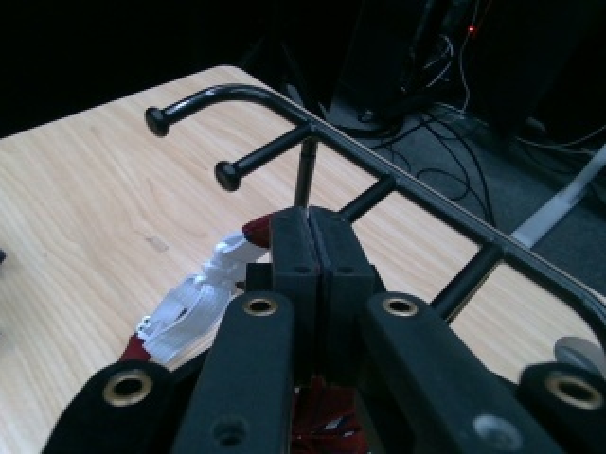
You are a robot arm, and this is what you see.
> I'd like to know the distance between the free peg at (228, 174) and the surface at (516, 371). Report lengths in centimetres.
29.3 centimeters
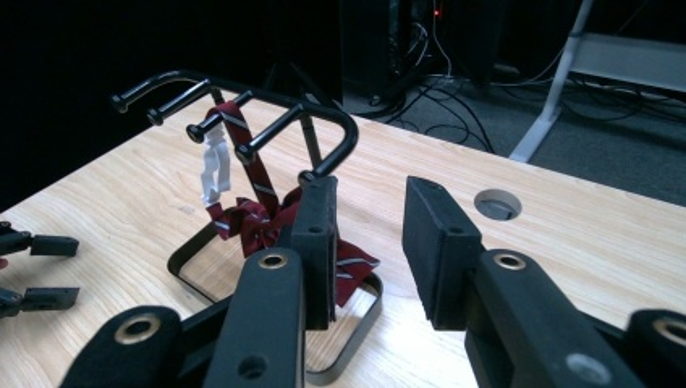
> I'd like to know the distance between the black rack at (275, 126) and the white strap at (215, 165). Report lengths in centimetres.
9.0 centimeters
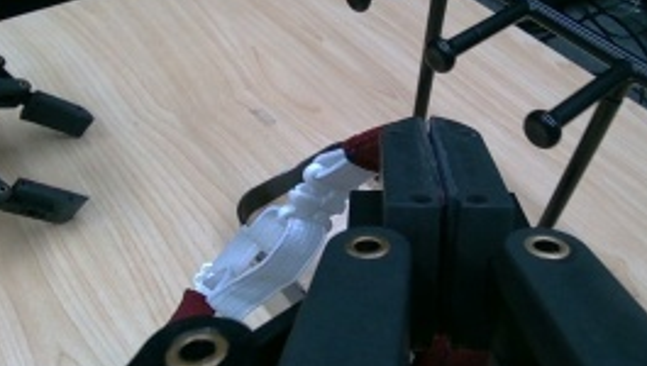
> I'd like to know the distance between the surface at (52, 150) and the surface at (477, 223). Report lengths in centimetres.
38.2 centimeters
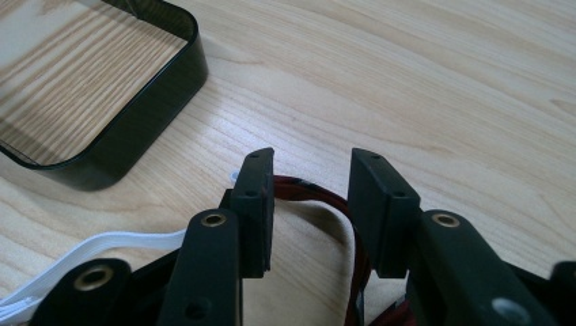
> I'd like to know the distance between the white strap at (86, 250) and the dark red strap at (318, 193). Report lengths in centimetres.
10.0 centimeters
